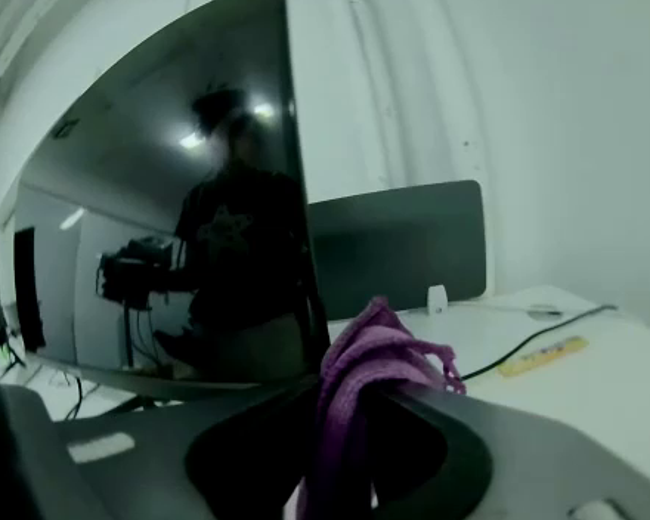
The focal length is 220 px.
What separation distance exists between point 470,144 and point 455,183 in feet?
0.428

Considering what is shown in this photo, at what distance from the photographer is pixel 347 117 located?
0.496 m

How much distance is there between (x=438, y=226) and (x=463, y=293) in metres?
0.148

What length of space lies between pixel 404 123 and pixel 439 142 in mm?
91

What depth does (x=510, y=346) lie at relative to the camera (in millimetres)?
248

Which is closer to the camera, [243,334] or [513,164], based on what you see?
[243,334]

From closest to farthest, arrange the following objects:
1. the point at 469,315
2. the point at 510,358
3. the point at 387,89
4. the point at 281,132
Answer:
the point at 281,132 → the point at 510,358 → the point at 469,315 → the point at 387,89

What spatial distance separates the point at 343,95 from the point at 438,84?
23.2cm

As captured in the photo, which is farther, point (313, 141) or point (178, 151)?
point (313, 141)

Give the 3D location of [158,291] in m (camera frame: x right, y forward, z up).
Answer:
(-0.119, 0.141, -0.022)

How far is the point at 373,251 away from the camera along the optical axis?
0.404 metres

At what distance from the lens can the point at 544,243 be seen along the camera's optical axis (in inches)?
14.97

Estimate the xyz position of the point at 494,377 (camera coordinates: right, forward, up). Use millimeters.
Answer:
(201, 208, -141)

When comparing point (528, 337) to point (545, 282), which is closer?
point (528, 337)

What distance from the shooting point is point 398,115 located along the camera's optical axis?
1.460 ft

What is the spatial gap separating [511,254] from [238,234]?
55.0cm

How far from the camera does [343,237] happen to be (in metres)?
0.404

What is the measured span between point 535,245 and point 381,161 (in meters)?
0.403

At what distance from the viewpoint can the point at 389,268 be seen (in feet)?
1.335

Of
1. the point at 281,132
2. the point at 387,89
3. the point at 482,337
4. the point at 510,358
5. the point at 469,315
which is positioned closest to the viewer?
the point at 281,132

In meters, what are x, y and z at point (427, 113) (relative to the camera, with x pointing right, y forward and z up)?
(0.229, 0.430, 0.338)

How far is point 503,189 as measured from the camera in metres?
0.407

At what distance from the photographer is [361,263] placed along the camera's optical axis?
41.0 cm
